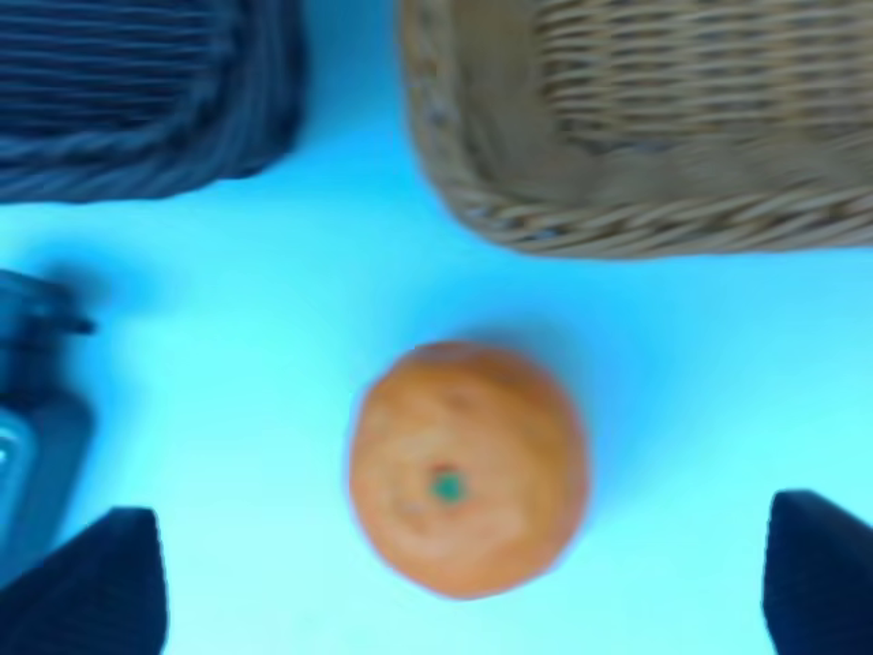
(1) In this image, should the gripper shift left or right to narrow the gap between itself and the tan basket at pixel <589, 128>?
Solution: right
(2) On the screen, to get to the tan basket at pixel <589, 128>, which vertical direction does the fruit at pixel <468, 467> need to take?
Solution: up
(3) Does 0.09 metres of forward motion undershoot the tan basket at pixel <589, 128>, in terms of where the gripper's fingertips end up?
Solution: Yes
